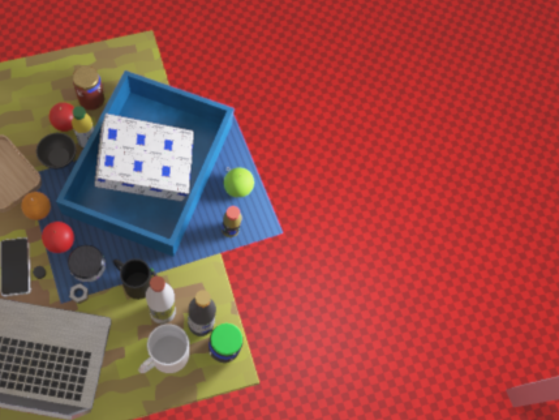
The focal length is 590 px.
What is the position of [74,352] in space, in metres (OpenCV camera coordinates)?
(-0.464, 0.322, 1.267)

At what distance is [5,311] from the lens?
128.1 cm

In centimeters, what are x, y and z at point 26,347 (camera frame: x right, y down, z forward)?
(-57.3, 30.9, 125.4)

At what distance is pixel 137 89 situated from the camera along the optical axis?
1549 millimetres

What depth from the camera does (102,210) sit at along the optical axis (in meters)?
1.425

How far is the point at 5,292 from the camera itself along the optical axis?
4.272 feet

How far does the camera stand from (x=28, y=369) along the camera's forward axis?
1236 millimetres

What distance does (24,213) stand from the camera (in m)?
1.357

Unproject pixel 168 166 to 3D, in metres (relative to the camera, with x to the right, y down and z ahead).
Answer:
(-0.261, -0.102, 1.367)

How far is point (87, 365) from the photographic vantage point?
125.9cm

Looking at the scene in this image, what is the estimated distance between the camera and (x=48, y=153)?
1.465 meters

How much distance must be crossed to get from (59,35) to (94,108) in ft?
4.332

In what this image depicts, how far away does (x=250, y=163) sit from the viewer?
1539mm
